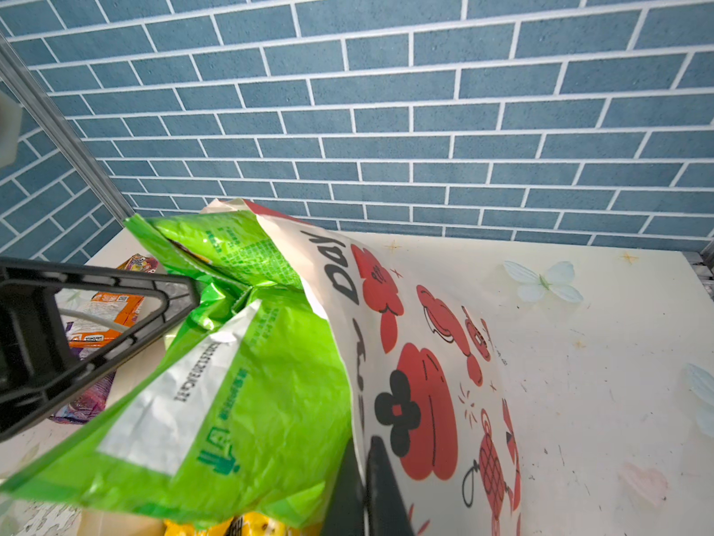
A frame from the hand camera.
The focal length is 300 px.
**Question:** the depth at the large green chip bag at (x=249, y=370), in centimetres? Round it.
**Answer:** 10cm

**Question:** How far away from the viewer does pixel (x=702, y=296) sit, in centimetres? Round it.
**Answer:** 42cm

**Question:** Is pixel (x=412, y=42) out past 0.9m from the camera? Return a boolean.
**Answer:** False

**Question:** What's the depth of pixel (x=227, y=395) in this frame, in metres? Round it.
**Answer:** 0.09m

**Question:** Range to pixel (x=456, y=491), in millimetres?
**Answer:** 108mm

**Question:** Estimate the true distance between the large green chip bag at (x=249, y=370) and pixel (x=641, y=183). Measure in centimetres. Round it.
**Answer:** 59cm

